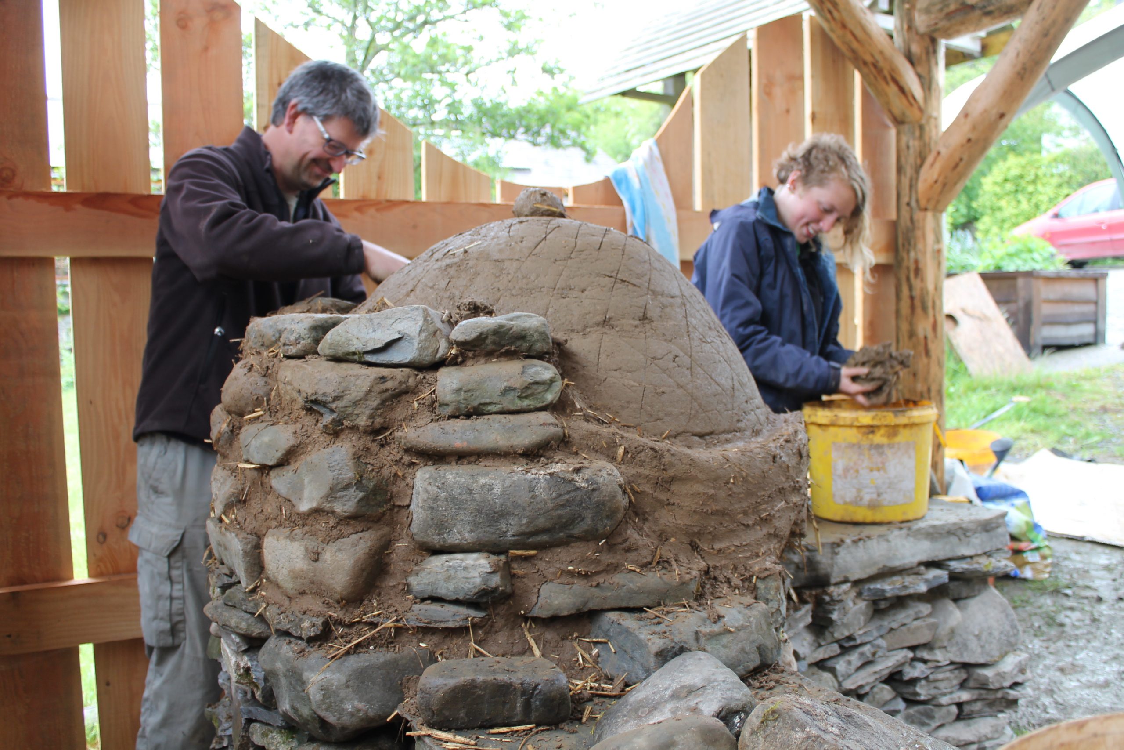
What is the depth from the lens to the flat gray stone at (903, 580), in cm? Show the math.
Edge pixels: (859, 594), (948, 573)
Real span across the view ≈ 36.1 cm
Span in pixels = sqrt((948 - 859)^2 + (594 - 573)^2) = 91 px
Focal length ≈ 790 px
Distance from the camera = focal length * real span / span in pixels = 790 * 36.1 / 91 = 313.4 cm
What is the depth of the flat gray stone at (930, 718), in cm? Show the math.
Edge pixels: (895, 716), (956, 717)
Real span across the view ≈ 24.8 cm
Span in pixels = sqrt((956 - 895)^2 + (717 - 716)^2) = 61 px
Distance from the camera = focal length * real span / span in pixels = 790 * 24.8 / 61 = 321.2 cm
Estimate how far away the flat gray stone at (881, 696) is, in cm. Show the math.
Edge pixels: (871, 705), (890, 686)
Real span across the view ≈ 10.7 cm
Span in pixels = sqrt((890 - 871)^2 + (705 - 686)^2) = 27 px
Distance from the camera = focal length * real span / span in pixels = 790 * 10.7 / 27 = 313.1 cm
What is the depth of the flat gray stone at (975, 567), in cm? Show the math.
Edge pixels: (939, 568), (1012, 562)
Real span across the view ≈ 30.4 cm
Span in pixels = sqrt((1012 - 939)^2 + (568 - 562)^2) = 73 px
Distance from the camera = focal length * real span / span in pixels = 790 * 30.4 / 73 = 329.0 cm
